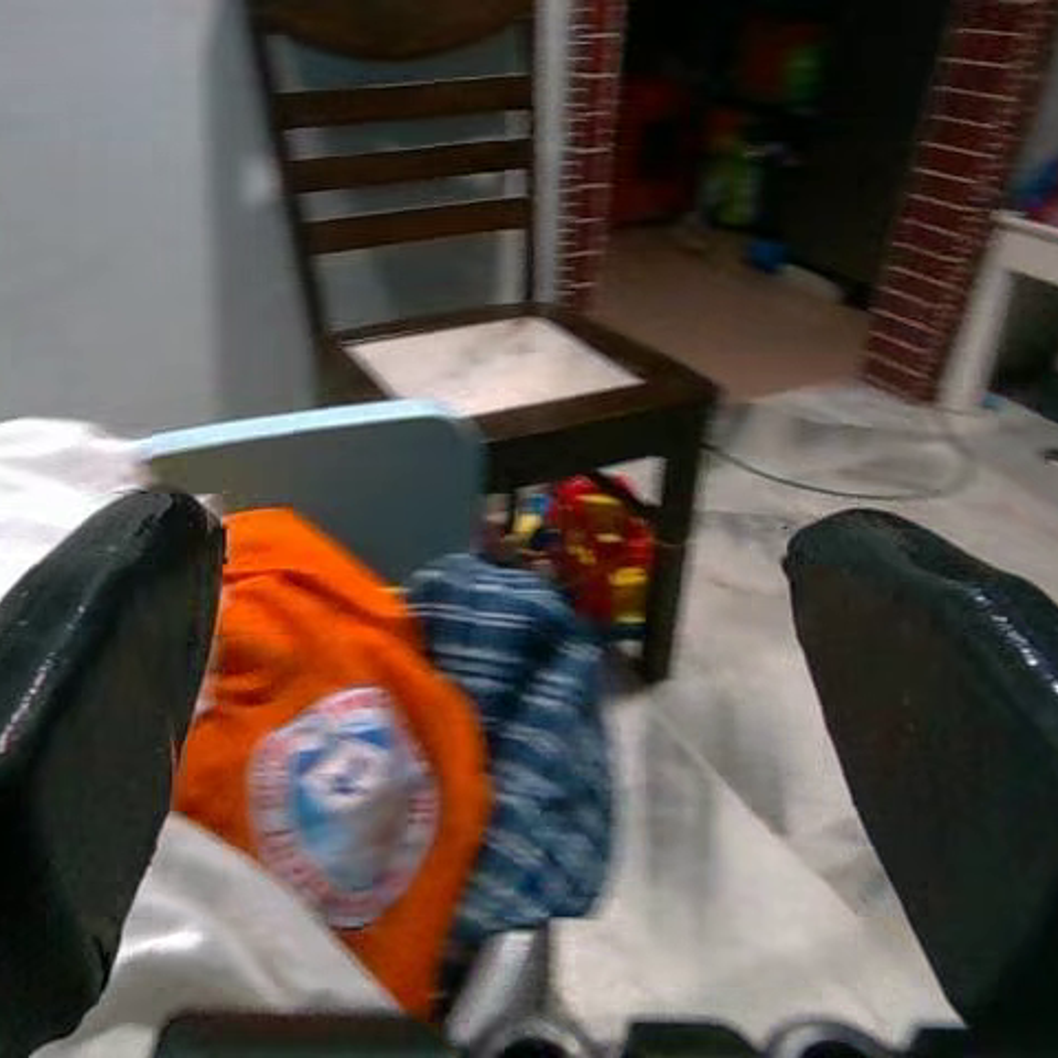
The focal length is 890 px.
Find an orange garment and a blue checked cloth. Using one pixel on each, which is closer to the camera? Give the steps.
Orange garment: at (329, 715), depth ≈ 31.8 cm
Blue checked cloth: at (501, 629), depth ≈ 36.5 cm
Depths: 31.8 < 36.5
Closer: orange garment
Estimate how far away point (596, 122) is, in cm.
125.7
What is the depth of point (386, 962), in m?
0.298
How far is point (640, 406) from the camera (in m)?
0.942
